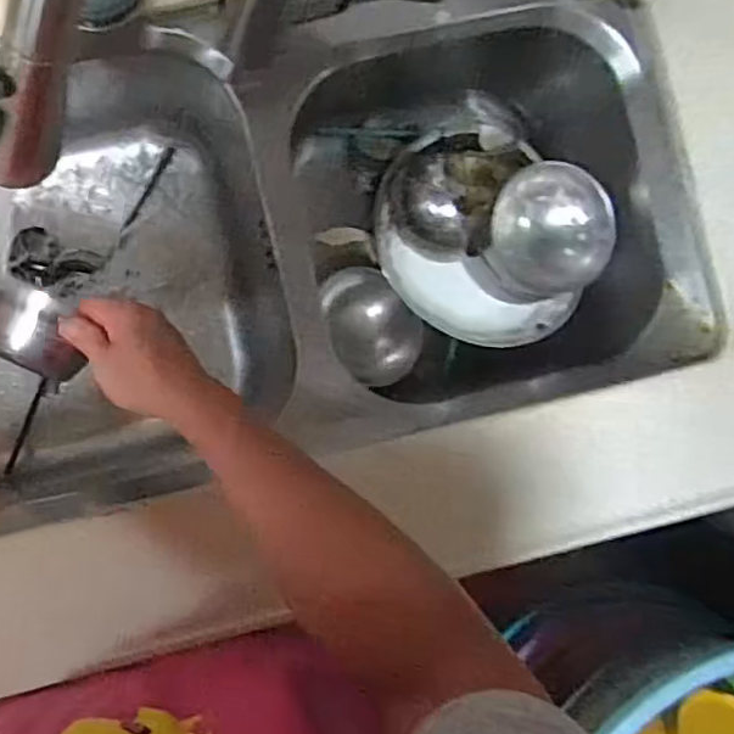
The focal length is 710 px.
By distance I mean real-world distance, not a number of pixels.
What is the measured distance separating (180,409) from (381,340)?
34.9cm

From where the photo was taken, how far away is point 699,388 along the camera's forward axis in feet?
2.36

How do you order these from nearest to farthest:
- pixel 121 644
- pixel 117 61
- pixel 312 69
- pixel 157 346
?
pixel 157 346, pixel 121 644, pixel 312 69, pixel 117 61

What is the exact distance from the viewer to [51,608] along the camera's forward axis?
1.725ft

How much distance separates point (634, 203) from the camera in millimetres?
776

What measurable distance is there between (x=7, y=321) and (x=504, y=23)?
0.52 m

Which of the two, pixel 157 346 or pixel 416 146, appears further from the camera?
pixel 416 146

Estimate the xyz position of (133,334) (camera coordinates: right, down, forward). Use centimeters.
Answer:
(-17.0, -2.4, 48.8)

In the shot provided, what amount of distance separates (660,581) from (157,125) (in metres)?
0.97

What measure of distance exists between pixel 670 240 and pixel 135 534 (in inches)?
21.91

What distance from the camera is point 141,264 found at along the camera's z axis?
0.76 meters

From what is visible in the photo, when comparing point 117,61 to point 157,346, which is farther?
point 117,61

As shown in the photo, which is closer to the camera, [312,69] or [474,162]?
[312,69]

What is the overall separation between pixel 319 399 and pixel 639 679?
0.37 m

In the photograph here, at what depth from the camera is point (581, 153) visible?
87.4 cm

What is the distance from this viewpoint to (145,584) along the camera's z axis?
0.55m

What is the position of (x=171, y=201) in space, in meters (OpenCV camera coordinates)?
(-0.223, -0.186, 0.767)

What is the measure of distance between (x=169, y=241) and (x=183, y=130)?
127 mm

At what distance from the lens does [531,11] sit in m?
0.68

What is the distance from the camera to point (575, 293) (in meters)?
0.80

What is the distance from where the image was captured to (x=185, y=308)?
770mm

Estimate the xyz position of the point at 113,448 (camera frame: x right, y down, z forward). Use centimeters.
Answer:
(-27.5, 8.8, 72.8)

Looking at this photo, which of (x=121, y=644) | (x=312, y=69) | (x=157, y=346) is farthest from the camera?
(x=312, y=69)
